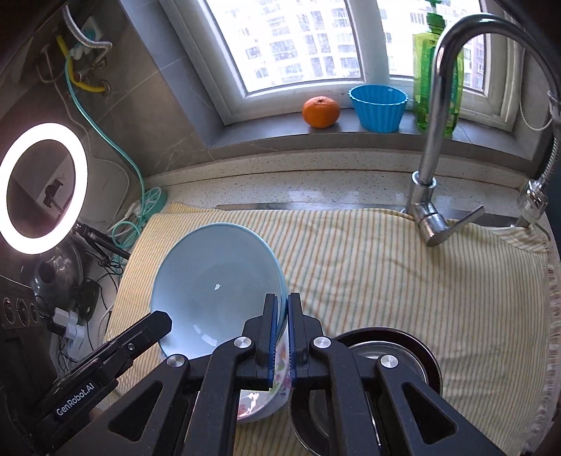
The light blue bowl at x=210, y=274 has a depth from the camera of 0.162 metres.
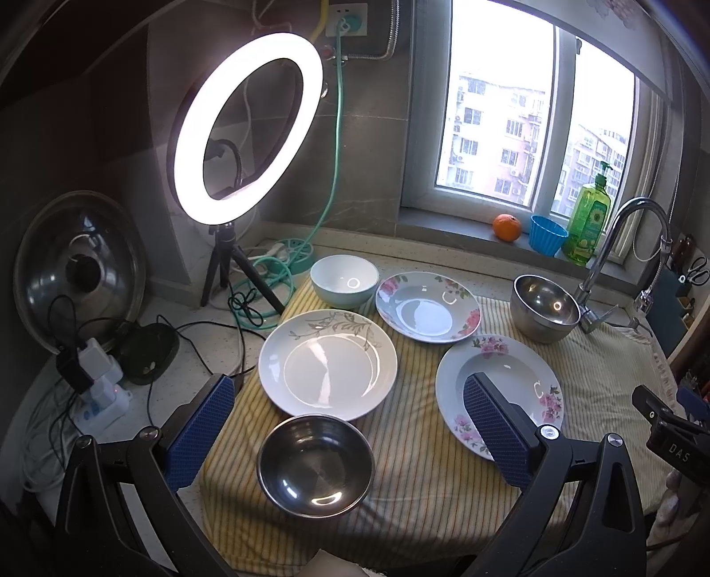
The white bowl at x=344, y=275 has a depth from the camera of 0.471 metres.
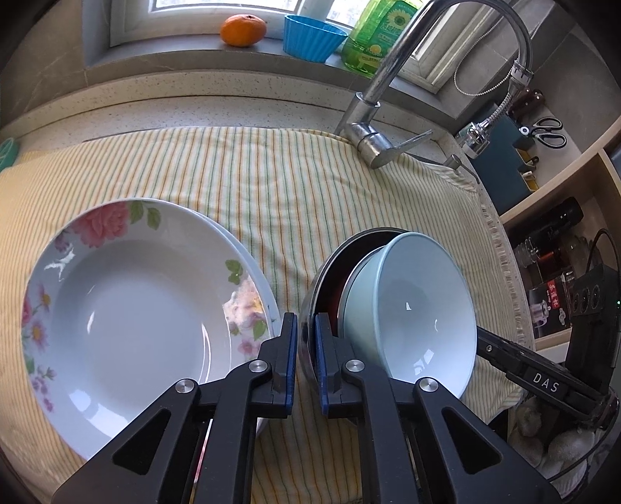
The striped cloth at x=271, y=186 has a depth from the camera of 0.230 metres.
